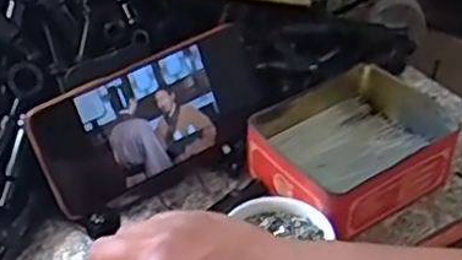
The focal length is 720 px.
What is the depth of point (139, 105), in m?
0.490
